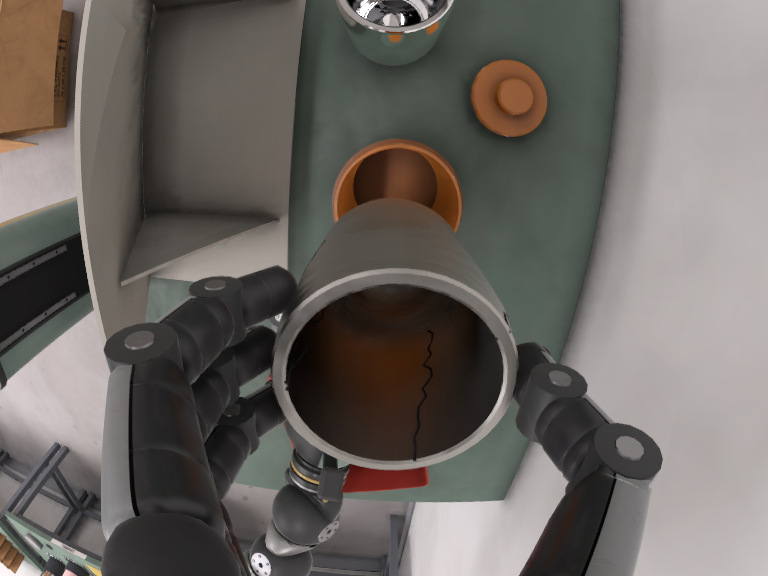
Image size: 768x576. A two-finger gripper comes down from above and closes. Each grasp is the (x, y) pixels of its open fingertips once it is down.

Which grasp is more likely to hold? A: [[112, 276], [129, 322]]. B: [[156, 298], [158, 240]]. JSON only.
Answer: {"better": "B", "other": "misses"}

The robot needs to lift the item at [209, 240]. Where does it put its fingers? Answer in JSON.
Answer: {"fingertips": [[130, 240], [143, 292]]}

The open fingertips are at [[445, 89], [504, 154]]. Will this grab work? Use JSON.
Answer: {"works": false, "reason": "slips"}

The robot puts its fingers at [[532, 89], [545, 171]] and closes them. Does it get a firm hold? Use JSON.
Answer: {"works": false, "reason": "finger_hits_object"}

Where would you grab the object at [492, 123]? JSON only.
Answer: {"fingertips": [[491, 58], [519, 139]]}

